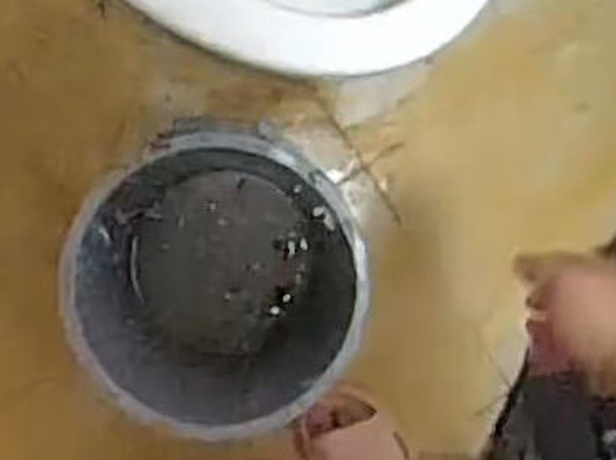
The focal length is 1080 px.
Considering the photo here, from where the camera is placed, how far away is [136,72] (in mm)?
1181

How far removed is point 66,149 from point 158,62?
144 mm

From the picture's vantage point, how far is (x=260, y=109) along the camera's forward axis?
46.64 inches

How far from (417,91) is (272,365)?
341 mm

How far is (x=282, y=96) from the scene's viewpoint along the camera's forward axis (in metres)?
1.19

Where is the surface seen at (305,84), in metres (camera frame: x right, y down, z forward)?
(-0.003, -0.161, 1.199)

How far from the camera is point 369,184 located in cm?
121.2

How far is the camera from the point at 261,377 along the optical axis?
3.915 ft

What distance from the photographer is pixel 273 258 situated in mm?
1190

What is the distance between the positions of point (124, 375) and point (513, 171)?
1.561ft

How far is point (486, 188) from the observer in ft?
3.92

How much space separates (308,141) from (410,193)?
12.8 centimetres

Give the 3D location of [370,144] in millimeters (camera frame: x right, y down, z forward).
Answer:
(70, -95, 1203)

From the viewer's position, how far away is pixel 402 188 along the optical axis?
3.975 feet

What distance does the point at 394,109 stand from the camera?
1.19 m

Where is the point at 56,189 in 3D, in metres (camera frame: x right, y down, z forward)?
(-0.278, -0.044, 1.214)

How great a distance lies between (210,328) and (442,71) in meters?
0.38

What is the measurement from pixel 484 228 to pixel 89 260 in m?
0.43
